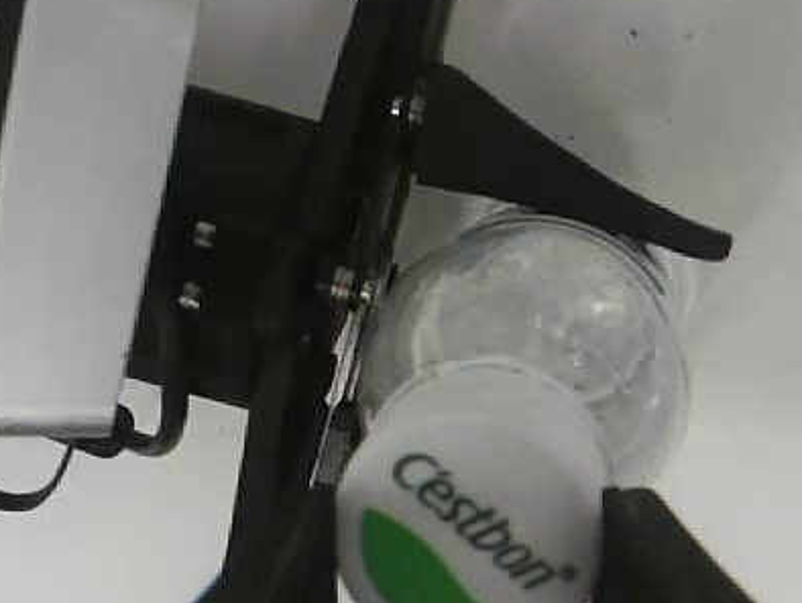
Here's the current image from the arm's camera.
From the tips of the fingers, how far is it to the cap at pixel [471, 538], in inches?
0.4 inches
